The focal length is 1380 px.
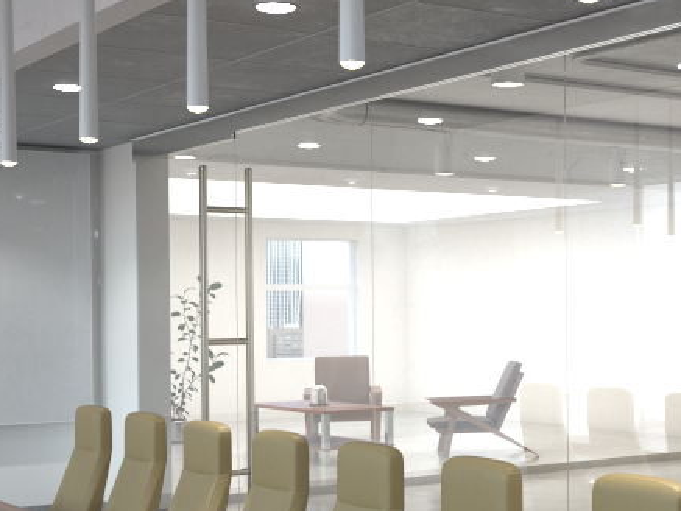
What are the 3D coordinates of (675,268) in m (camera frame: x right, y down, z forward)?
(1.64, 0.06, 6.65)

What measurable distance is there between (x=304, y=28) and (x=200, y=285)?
145 inches

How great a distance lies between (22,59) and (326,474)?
336 centimetres

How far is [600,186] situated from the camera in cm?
715

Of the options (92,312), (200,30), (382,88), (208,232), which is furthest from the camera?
(92,312)

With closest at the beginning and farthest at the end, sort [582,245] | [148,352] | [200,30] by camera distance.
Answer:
[200,30], [582,245], [148,352]

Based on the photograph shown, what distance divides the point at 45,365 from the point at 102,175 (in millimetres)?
1857

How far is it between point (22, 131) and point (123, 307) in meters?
1.84

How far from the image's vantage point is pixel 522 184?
25.4ft

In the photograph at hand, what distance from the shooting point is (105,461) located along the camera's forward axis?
27.4 feet

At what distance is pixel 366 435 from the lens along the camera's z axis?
915 cm

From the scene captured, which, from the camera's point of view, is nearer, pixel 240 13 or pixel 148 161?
pixel 240 13

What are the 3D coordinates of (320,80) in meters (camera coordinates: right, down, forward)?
(-0.13, -1.16, 9.36)

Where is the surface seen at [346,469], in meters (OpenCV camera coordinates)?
(0.03, 0.91, 5.85)

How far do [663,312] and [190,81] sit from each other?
3033 millimetres

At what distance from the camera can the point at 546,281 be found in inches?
296

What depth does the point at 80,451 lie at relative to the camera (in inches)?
339

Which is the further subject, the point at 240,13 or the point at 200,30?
the point at 240,13

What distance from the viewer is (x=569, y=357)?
24.1ft

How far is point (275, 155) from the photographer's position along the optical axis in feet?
33.8

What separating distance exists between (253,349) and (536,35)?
3961 mm

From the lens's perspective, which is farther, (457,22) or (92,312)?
(92,312)

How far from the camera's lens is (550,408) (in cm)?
747
